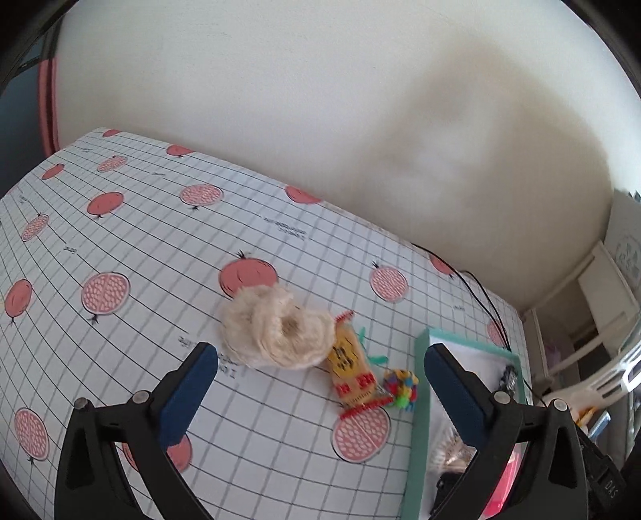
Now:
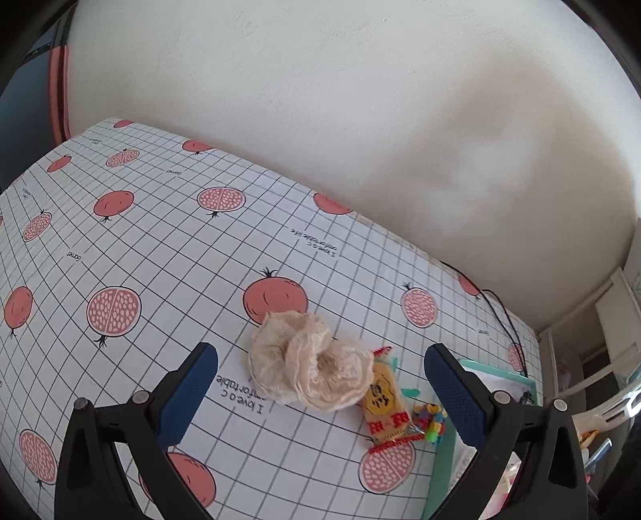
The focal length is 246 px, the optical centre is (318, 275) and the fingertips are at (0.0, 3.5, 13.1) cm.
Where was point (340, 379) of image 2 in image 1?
[303, 340]
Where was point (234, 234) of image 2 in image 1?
[212, 224]
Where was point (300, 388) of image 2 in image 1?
[265, 346]
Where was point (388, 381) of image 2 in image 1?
[351, 343]
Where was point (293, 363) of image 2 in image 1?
[257, 324]
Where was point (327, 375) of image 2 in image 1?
[291, 337]
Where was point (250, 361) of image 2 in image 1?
[224, 328]
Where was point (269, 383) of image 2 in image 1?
[239, 346]
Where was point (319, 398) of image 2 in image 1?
[284, 357]
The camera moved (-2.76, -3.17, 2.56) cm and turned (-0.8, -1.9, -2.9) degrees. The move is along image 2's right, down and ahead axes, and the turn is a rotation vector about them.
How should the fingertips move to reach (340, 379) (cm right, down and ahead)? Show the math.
Match in image 1: (303, 340)
Lens distortion: too large to triangulate
Estimated depth ≈ 18.6 cm
Right of the camera ≈ 1.8 cm
Down from the camera ≈ 8.4 cm
From the fingertips = (right, down, depth) - fingertips = (1.8, 8.4, 18.6) - (0.0, 3.5, 13.1) = (1.8, 4.9, 5.5) cm
Would the fingertips close on that exact spot? no
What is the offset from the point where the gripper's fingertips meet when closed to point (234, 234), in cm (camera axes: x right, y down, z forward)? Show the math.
Match in image 1: (212, 224)
Lens distortion: too large to triangulate
Estimated depth ≈ 29.4 cm
Right of the camera ≈ -10.6 cm
Down from the camera ≈ -5.1 cm
From the fingertips = (right, down, depth) - fingertips = (-10.6, -5.1, 29.4) - (0.0, 3.5, 13.1) = (-10.6, -8.6, 16.3) cm
Would the fingertips close on that exact spot? no
